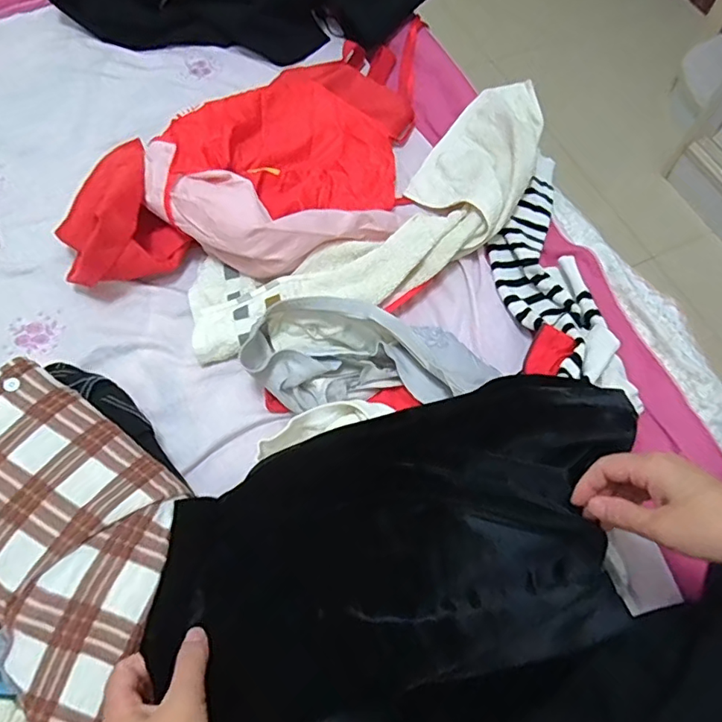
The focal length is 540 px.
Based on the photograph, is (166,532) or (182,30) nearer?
(166,532)

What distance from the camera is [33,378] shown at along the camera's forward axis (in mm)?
537

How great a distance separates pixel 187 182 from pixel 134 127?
262 millimetres

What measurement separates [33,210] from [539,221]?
693mm

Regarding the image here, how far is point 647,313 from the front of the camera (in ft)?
2.231

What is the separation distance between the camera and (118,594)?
0.463m

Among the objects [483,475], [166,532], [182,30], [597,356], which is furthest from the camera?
[182,30]

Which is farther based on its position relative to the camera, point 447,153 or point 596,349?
point 447,153

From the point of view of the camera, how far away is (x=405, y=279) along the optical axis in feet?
2.177

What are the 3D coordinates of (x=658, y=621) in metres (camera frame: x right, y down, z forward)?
(0.309, 0.268, 0.562)

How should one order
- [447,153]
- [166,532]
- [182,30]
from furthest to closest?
[182,30] > [447,153] > [166,532]

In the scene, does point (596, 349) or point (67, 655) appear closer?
point (67, 655)

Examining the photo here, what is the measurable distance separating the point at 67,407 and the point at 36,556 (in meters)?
0.129

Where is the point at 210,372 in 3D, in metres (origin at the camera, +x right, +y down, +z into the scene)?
(-0.170, 0.011, 0.636)

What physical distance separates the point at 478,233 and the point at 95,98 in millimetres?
636

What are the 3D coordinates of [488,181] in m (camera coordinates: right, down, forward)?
(0.174, -0.244, 0.702)

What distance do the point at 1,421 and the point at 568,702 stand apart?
0.544m

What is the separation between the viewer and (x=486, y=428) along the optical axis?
465 millimetres

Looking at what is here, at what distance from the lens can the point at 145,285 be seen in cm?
69.3

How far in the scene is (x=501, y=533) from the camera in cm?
43.1

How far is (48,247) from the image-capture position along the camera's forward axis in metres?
0.726

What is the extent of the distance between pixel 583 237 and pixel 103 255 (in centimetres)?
62.5

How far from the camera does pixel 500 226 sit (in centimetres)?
68.0
